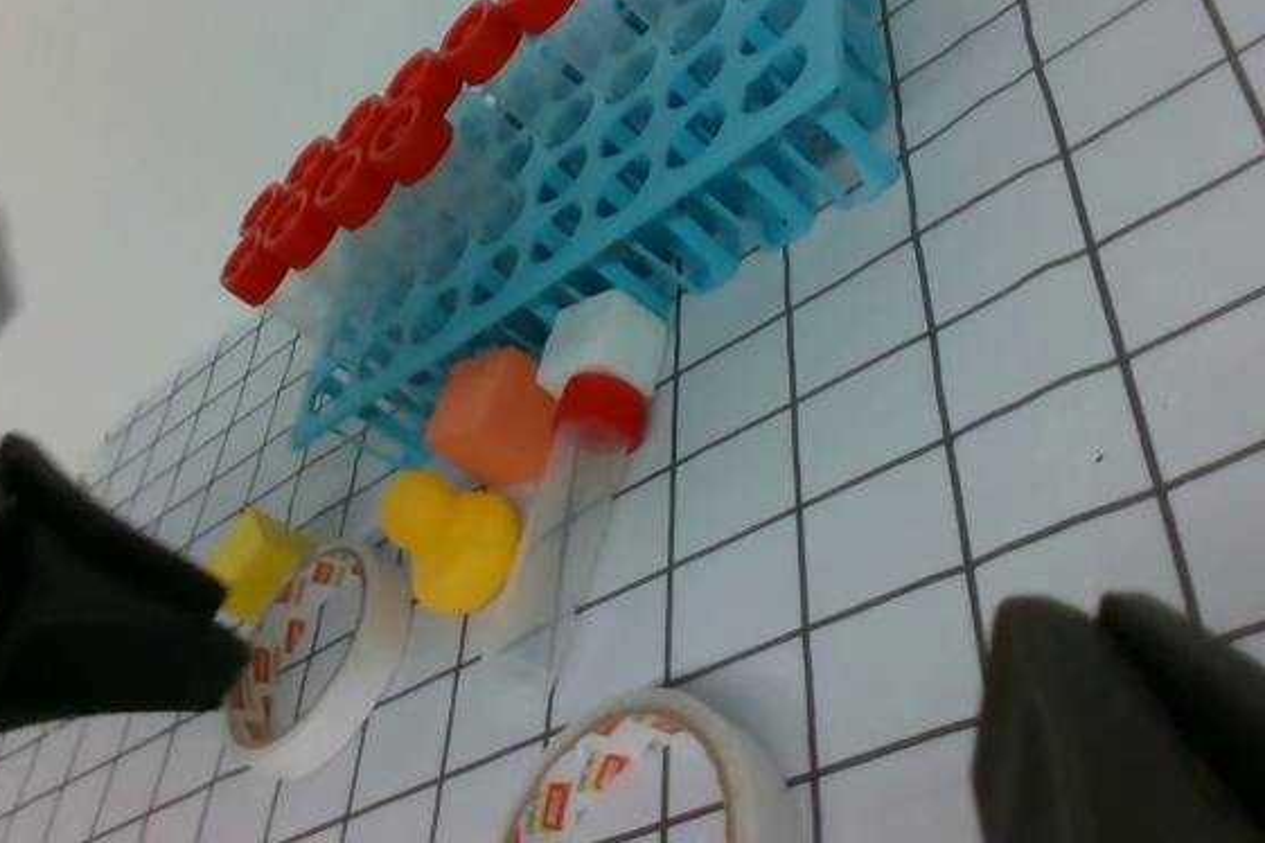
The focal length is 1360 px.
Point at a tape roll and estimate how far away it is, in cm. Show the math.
Location: (285, 742)
Opposite edges: (265, 770), (373, 552)
Apparent size = sqrt((373 - 265)^2 + (770 - 552)^2) = 243 px
Actual size ≈ 8.8 cm
Distance = focal length * actual size / apparent size = 1360 * 8.8 / 243 = 49.3 cm
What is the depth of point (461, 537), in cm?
47.6
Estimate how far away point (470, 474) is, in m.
0.512
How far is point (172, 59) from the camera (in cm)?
74.1
